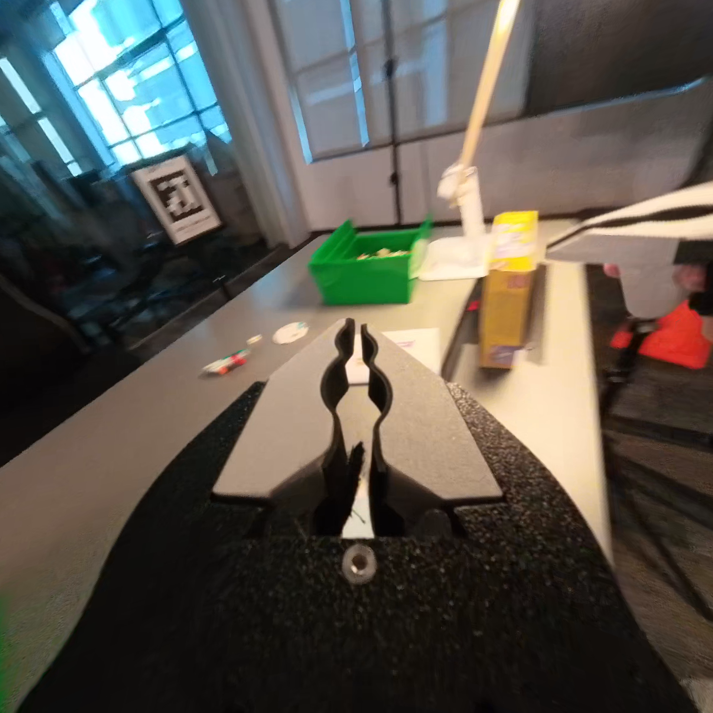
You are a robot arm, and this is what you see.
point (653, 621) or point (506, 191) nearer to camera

Point (653, 621)

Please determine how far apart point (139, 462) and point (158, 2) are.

4.85 metres

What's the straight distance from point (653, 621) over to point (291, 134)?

4.04 metres

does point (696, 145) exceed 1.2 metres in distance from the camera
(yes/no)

Yes

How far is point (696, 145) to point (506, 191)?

1.12 metres

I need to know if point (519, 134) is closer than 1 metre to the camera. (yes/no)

No

